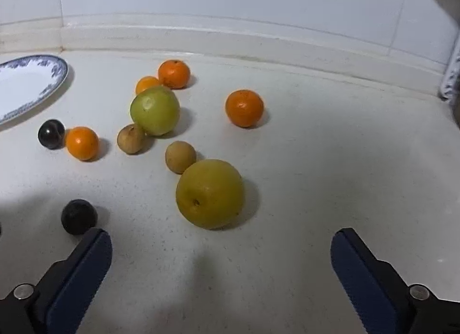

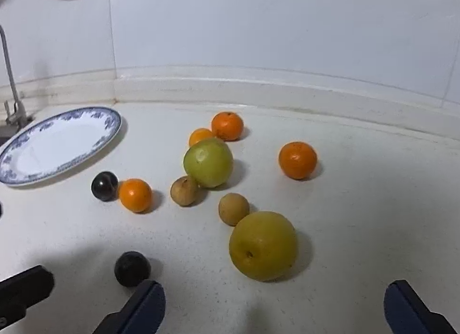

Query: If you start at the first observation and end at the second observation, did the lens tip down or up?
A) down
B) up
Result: B
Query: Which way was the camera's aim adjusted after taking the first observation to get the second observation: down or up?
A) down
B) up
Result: B
